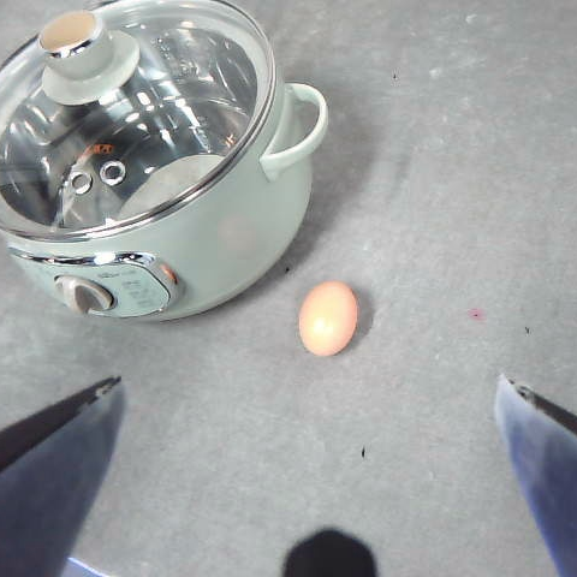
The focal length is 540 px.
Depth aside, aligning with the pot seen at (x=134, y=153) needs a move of 16.8 cm to the left and 0.8 cm up.
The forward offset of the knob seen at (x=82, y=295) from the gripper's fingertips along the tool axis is 22.5 cm.
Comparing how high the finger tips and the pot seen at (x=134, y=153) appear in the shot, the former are lower.
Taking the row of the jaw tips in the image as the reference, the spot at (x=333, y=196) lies above it.
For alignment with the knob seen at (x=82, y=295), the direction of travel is left.
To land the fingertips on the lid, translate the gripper 16.6 cm to the left, 4.6 cm up and 36.9 cm forward.
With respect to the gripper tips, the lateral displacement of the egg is 0.5 cm to the right.
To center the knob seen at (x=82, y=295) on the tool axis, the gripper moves 16.2 cm to the left and 6.6 cm down.
